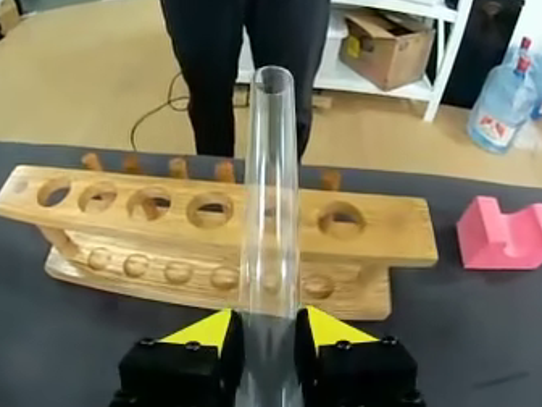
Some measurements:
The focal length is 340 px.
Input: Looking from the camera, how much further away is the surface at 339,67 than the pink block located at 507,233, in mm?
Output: 1253 mm
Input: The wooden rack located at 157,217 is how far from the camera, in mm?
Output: 155 mm
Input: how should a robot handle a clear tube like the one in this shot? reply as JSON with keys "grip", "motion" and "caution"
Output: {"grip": "light, even pressure on both sides", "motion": "slow, kept upright, lined up over a hole before lowering", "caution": "may be glass, so avoid squeezing hard or knocking it against anything"}
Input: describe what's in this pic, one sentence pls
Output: A gripper with black and yellow fingers holds a clear tube over a dark table with a wooden rack and a pink block, while a person in dark trousers stands on the far side.
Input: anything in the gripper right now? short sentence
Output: Yes, it's holding a clear, empty-looking tube between its fingers.
